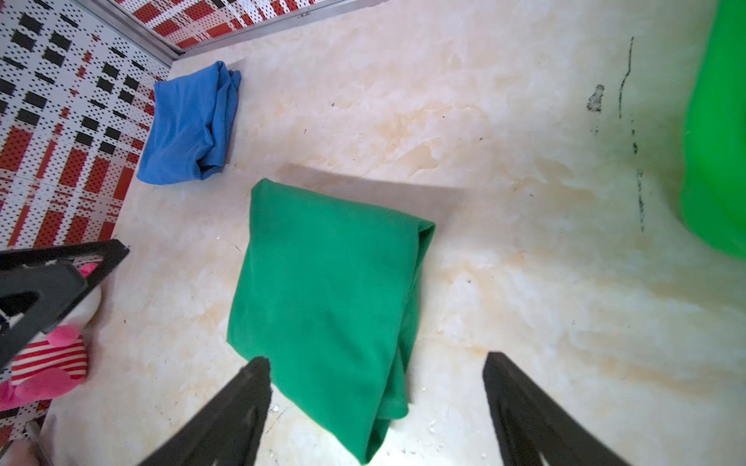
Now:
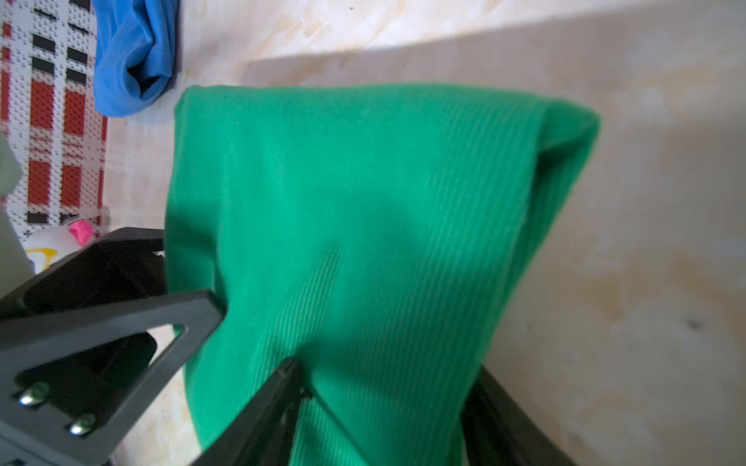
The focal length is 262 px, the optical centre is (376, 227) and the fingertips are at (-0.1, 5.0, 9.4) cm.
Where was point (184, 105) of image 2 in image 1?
[262, 190]
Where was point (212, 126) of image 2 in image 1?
[287, 208]
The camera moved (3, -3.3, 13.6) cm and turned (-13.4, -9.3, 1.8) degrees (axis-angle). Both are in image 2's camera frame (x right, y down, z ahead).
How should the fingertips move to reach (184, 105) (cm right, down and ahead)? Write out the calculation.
Same point in image 1: (262, 190)
Lens distortion: small
Without the rotation = (262, 190) rotated by (13.4, 9.3, -1.8) degrees = (303, 131)
Parallax in x = 303 - 184 = 119 px
Pixels from centre = 303 - 376 = -73 px
Depth = (focal length * move right - pixels from centre * move ahead) / parallax = (262 * 3 - (-73) * 13.6) / 119 = (786 - (-992.8)) / 119 = 1778.8 / 119 = 14.9 cm
Right of the camera: about -11.0 cm
Down from the camera: about -6.6 cm
Offset = (right, down, depth) - fingertips = (-11.0, -6.6, 14.9) - (-0.1, 5.0, 9.4) = (-10.9, -11.6, 5.5) cm
Between the fingers? no
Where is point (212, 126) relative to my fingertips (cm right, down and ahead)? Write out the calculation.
Same point in image 1: (287, 208)
Lens distortion: small
Without the rotation = (287, 208) rotated by (13.4, 9.3, -1.8) degrees = (328, 148)
Parallax in x = 328 - 212 = 116 px
Pixels from centre = 328 - 376 = -48 px
Depth = (focal length * move right - pixels from centre * move ahead) / parallax = (262 * 3 - (-48) * 13.6) / 116 = (786 - (-652.8)) / 116 = 1438.8 / 116 = 12.4 cm
Right of the camera: about -7.8 cm
Down from the camera: about -4.5 cm
Offset = (right, down, depth) - fingertips = (-7.8, -4.5, 12.4) - (-0.1, 5.0, 9.4) = (-7.7, -9.5, 3.0) cm
Between the fingers? no
